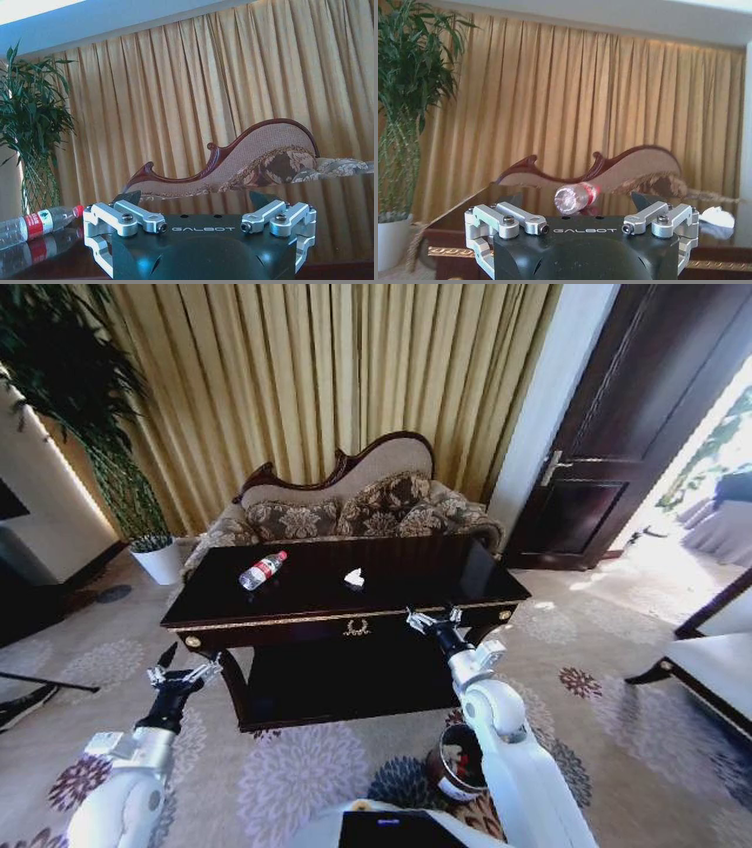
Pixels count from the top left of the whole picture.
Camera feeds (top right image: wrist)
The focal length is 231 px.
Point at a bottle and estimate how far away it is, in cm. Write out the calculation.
Location: (576, 196)
Opposite edges: (575, 184), (579, 211)
Size in the image = sqrt((579 - 575)**2 + (211 - 184)**2) = 27 px
Actual size ~ 6.2 cm
Depth = focal length * actual size / size in the image = 231 * 6.2 / 27 = 53.0 cm
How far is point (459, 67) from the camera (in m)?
2.427
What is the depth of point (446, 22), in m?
1.926
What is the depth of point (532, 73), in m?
2.523
